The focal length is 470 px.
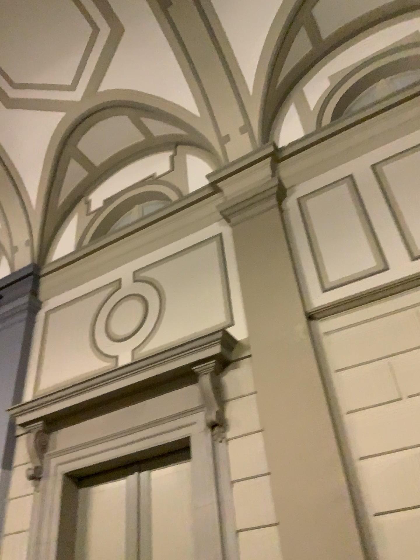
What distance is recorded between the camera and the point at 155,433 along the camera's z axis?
4.39 meters

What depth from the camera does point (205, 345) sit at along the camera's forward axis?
428 cm

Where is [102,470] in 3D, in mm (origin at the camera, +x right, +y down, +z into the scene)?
(-1074, 1981, 4734)

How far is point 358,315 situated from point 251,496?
1.69 meters

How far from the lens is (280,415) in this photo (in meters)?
3.71

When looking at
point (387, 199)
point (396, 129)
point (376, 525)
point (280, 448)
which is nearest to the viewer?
point (376, 525)

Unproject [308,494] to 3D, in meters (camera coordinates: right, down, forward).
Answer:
(0.70, 1.55, 3.30)

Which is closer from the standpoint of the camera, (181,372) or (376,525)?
(376,525)

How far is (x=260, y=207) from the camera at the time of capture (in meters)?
4.99

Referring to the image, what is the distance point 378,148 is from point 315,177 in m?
0.68

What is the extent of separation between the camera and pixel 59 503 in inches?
181

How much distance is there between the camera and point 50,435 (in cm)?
499

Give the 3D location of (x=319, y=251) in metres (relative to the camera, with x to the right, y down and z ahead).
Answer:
(1.05, -0.22, 4.45)

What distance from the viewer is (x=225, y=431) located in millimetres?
3982

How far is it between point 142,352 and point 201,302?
2.70ft

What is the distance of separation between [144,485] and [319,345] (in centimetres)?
216

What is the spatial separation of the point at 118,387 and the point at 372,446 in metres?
2.42

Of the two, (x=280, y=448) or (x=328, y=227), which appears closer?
(x=280, y=448)

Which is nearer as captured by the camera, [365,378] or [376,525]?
[376,525]

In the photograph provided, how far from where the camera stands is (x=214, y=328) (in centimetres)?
434

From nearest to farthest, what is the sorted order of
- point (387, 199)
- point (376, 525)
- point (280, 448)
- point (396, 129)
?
point (376, 525) → point (280, 448) → point (387, 199) → point (396, 129)

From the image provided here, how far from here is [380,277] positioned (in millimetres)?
4000

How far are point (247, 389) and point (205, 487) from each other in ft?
3.01
